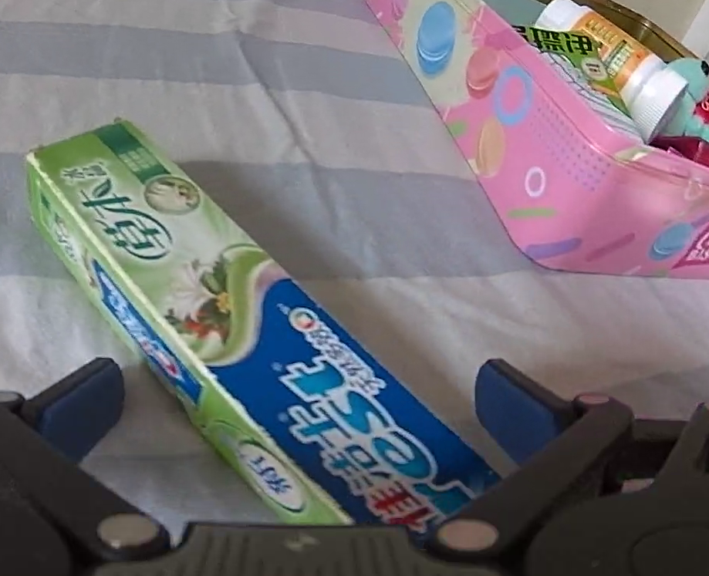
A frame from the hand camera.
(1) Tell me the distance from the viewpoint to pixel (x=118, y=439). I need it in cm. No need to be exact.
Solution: 13 centimetres
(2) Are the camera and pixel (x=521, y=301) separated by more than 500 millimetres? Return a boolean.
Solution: false
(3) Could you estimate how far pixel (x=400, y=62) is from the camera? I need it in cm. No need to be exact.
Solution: 33 centimetres
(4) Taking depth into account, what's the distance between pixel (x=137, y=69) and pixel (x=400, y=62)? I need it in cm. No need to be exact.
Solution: 16 centimetres
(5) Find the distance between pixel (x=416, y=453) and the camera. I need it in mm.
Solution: 122 millimetres
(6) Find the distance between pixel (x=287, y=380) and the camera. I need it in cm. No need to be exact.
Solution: 12 centimetres
